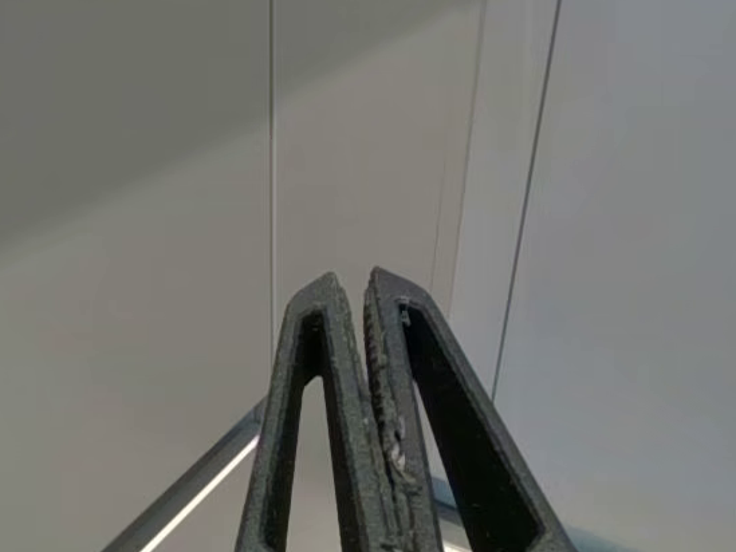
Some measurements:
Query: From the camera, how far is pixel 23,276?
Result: 38.4 cm
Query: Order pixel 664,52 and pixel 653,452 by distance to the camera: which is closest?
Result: Pixel 664,52
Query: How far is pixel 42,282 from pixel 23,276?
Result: 1.2 cm
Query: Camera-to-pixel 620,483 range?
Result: 100.0 cm
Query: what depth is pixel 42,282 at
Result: 39.5 cm
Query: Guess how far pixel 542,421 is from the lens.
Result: 101.3 cm
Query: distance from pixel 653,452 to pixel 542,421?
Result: 12.4 cm
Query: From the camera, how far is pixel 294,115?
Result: 55.7 cm
